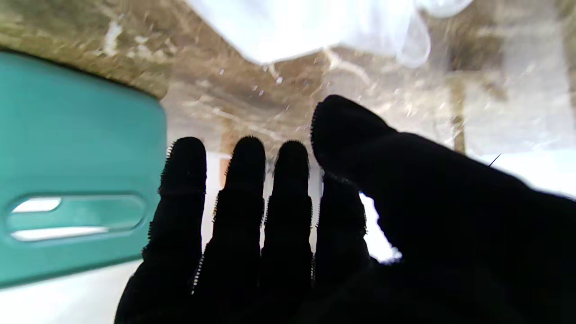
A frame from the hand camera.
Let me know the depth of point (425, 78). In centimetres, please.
20 cm, roughly.

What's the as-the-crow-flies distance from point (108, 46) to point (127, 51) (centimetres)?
It comes to 1 cm.

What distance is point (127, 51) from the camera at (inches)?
Point (127, 51) sits about 6 in away.

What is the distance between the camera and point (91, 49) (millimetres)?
159 mm from the camera.

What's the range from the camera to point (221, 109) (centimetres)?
It's 27 cm away.

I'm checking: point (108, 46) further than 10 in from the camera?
no

